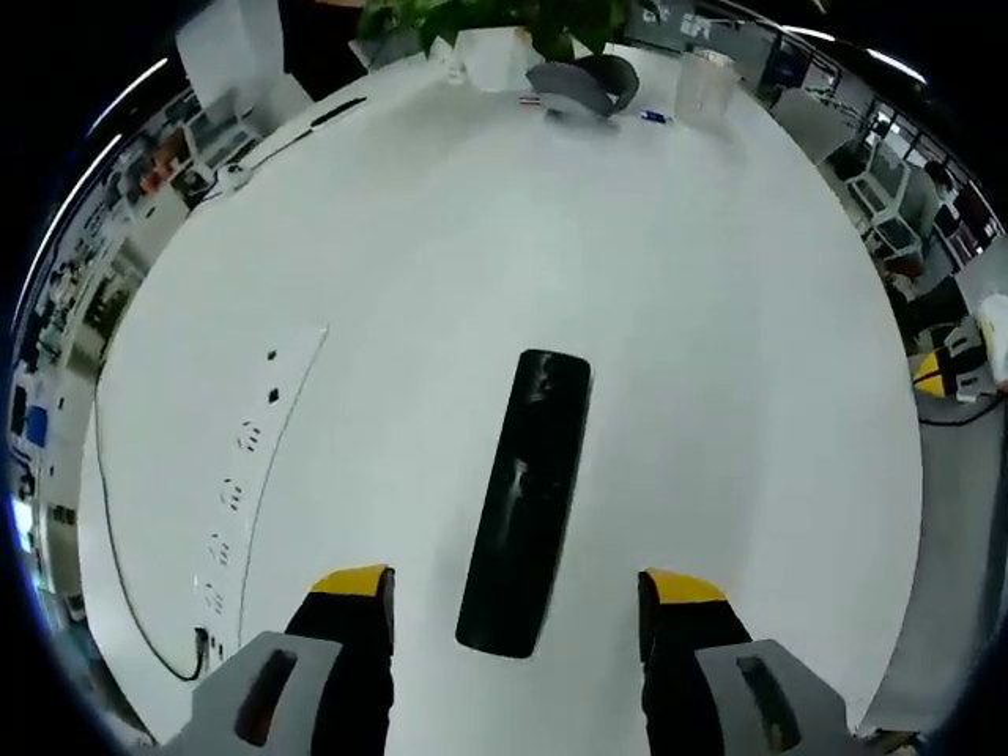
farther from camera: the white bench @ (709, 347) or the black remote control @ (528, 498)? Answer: The farther one is the white bench.
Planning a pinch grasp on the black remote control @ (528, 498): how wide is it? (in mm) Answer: Somewhere near 39 mm.
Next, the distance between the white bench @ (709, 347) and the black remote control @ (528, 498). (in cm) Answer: I'd say 14.4 cm.
